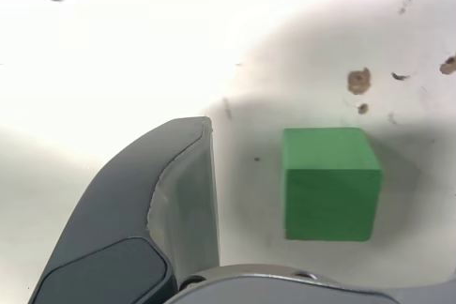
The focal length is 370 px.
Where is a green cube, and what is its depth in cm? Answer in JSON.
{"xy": [331, 167], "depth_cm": 15.3}
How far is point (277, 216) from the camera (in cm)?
21.7
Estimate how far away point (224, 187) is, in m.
0.211
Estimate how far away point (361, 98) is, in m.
0.175
